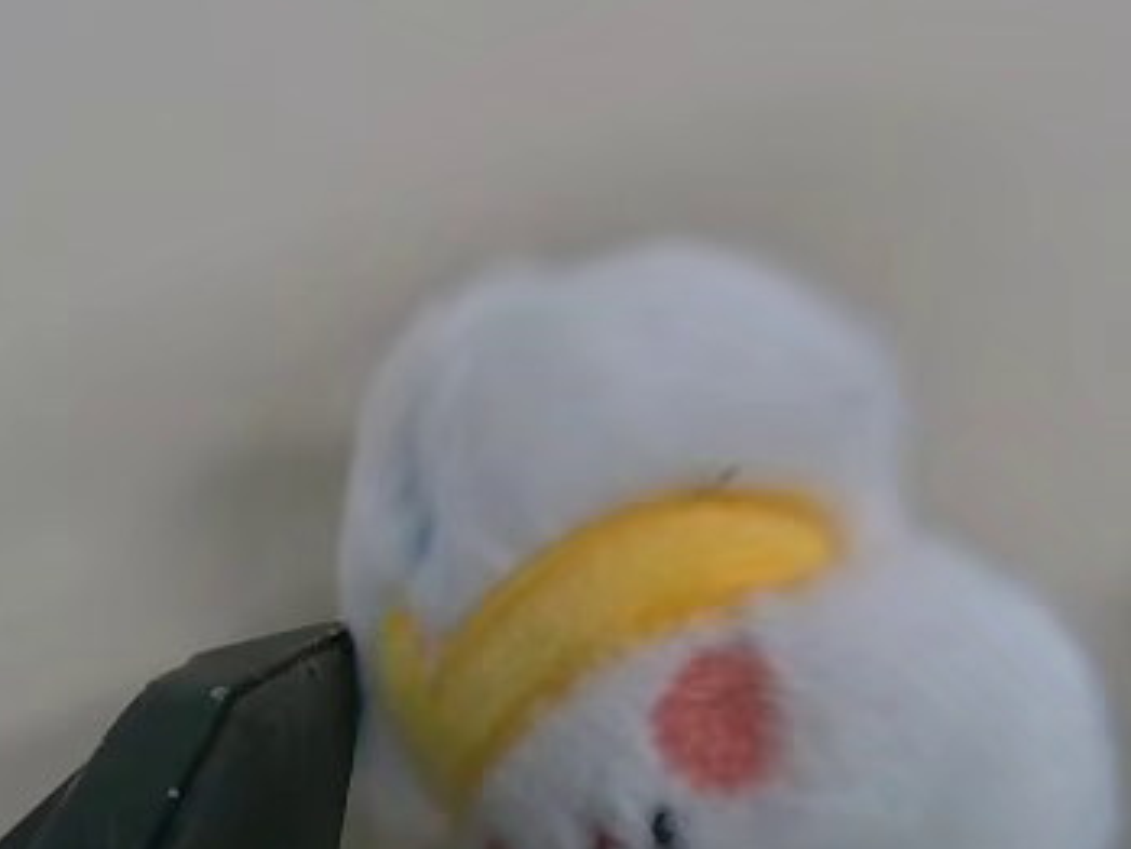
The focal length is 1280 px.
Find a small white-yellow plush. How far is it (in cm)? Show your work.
Location: (724, 782)
Endpoints: (455, 843), (989, 570)
Apparent size = √((989 - 455)² + (843 - 570)²) = 600 px
Physical size ≈ 4.3 cm
Distance from the camera = focal length × physical size / apparent size = 1280 × 4.3 / 600 = 9.2 cm
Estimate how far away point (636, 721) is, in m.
0.09
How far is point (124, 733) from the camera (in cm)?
7.4
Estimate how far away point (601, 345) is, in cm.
9.7
